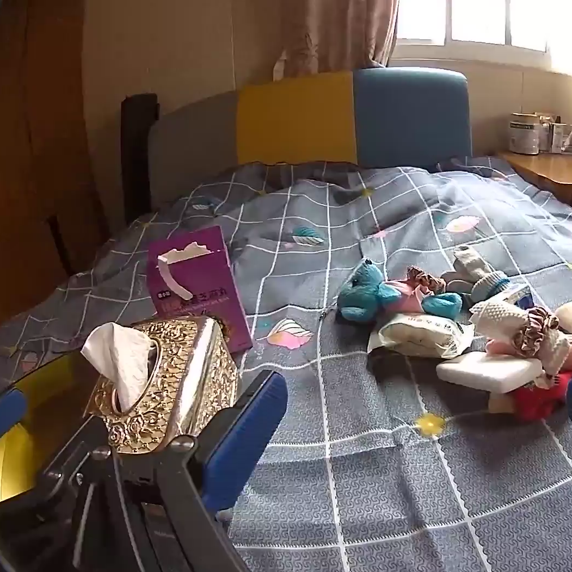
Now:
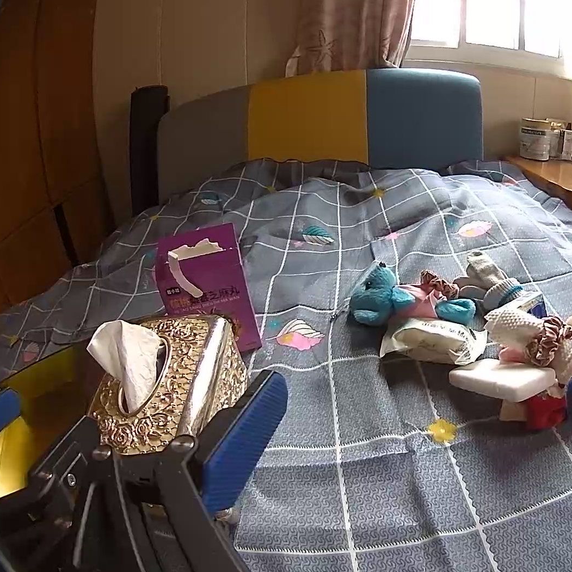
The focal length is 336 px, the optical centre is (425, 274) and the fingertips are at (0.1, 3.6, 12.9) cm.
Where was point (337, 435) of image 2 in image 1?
[326, 431]
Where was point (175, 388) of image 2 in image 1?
[165, 387]
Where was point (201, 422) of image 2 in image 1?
[190, 420]
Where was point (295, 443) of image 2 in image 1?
[286, 440]
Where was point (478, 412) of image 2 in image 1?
[467, 405]
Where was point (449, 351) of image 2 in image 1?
[435, 345]
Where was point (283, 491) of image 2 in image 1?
[273, 487]
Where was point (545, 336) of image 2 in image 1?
[530, 326]
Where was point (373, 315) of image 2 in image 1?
[360, 312]
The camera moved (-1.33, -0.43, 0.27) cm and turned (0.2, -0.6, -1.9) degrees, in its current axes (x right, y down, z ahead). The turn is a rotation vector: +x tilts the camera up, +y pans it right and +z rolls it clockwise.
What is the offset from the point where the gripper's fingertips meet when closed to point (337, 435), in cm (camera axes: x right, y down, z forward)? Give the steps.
In image 1: (326, 431)
Lens distortion: too large to triangulate
Depth ~ 28.2 cm
Right of the camera ~ -8.3 cm
Down from the camera ~ 15.1 cm
Offset = (right, down, depth) - fingertips = (-8.3, 15.1, 28.2) - (0.1, 3.6, 12.9) = (-8.4, 11.5, 15.3) cm
Between the fingers? no
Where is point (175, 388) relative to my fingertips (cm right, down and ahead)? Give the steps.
In image 1: (165, 387)
Lens distortion: too large to triangulate
Depth ~ 18.1 cm
Right of the camera ~ -18.0 cm
Down from the camera ~ 8.2 cm
Offset = (right, down, depth) - fingertips = (-18.0, 8.2, 18.1) - (0.1, 3.6, 12.9) = (-18.1, 4.6, 5.2) cm
Between the fingers? no
